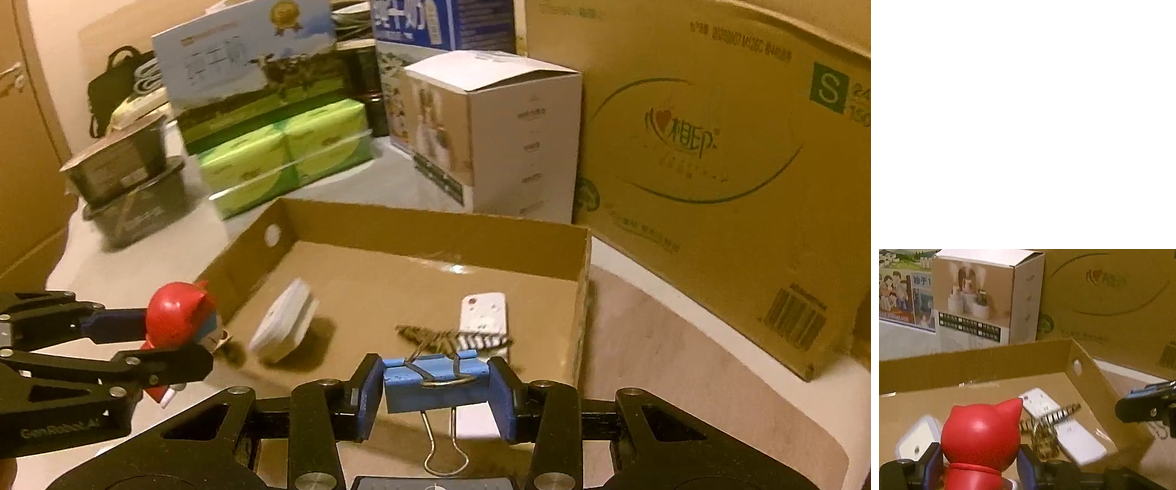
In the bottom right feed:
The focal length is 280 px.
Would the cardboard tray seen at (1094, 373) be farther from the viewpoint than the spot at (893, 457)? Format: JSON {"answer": true}
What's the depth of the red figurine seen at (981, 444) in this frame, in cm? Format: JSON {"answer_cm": 12.8}
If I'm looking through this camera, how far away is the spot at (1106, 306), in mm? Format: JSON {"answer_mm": 448}
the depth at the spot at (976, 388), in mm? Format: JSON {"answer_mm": 396}
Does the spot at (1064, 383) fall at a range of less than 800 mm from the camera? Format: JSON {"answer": true}
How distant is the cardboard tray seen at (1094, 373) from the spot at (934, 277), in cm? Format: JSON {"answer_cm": 26.4}
